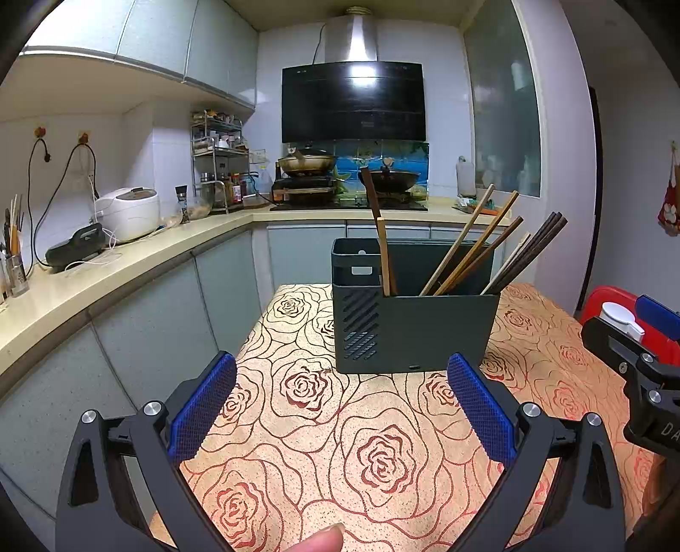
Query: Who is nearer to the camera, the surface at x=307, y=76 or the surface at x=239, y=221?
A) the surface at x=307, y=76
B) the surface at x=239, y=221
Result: B
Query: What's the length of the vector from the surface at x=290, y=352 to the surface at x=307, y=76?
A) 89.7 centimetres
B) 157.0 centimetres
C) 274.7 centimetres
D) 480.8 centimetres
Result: B
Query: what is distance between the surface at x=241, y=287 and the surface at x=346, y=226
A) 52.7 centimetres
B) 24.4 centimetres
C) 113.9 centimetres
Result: A
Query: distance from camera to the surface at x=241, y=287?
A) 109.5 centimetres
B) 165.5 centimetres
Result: A
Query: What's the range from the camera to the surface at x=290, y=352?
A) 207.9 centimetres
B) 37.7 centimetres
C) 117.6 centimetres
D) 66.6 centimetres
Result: B
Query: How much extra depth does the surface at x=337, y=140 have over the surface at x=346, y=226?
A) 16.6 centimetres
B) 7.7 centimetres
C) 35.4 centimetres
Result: C
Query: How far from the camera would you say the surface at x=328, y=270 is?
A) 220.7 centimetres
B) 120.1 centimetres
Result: B
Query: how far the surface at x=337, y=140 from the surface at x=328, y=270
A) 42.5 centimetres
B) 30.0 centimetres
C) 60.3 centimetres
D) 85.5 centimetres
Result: D
